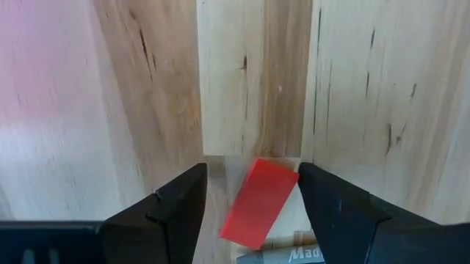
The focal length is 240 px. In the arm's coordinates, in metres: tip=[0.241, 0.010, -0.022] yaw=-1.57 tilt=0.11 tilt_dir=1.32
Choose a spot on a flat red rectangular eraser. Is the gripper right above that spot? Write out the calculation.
Flat red rectangular eraser: at (258, 202)
Where the gripper would land: (258, 175)
Error right in the picture ~ 0.000 m
Error up in the picture ~ -0.007 m
Picture right, in the arm's axes = (cos(yaw), sin(yaw)) = (cos(-1.57), sin(-1.57)) = (0.001, -1.000)
Picture up, in the arm's axes = (-sin(yaw), cos(yaw)) = (1.000, 0.001)
Move = error right * picture right + error up * picture up = 0.000 * (0.001, -1.000) + (-0.007) * (1.000, 0.001) = (-0.007, 0.000) m
Goal = tip + move = (0.241, 0.010) + (-0.007, 0.000) = (0.234, 0.010) m
Length of the move = sqrt((-0.007)**2 + 0.000**2) = 0.007 m
Lined up (within 0.02 m)? 0.007 < 0.02, so yes
